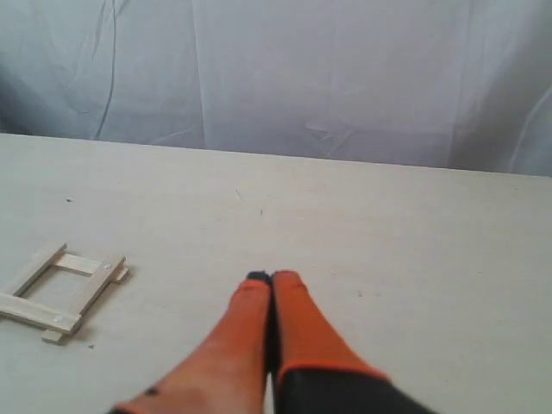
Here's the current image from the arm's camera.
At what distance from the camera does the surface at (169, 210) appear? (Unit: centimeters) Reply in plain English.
Roughly 56.9 cm from the viewpoint.
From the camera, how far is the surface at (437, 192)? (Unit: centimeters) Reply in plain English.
61.8 cm from the camera.
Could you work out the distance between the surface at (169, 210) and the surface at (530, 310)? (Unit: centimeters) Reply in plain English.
I get 42.9 cm.
